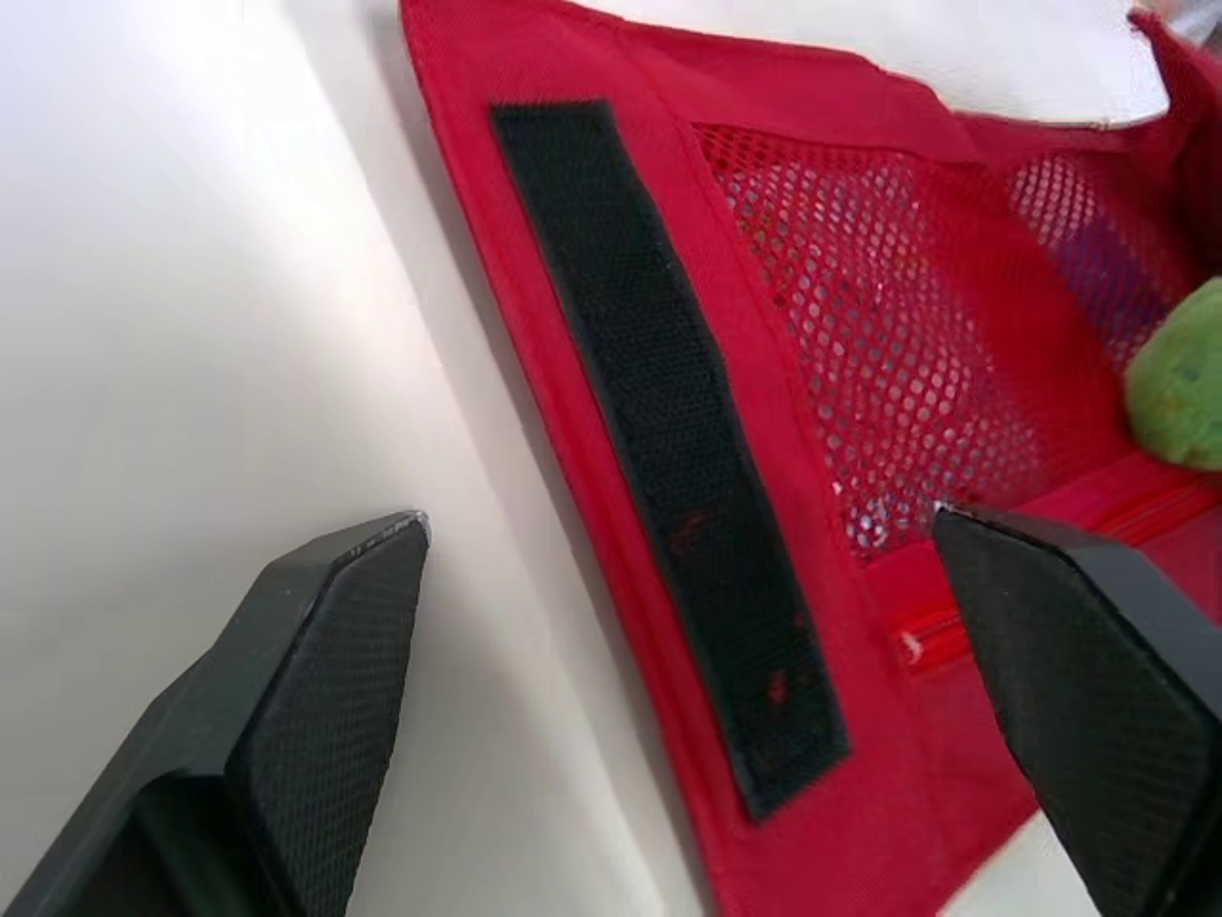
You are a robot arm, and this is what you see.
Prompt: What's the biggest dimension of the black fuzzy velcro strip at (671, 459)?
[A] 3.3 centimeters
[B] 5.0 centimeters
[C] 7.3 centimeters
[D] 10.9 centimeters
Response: D

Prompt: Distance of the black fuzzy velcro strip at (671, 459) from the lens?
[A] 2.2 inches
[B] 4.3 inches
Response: B

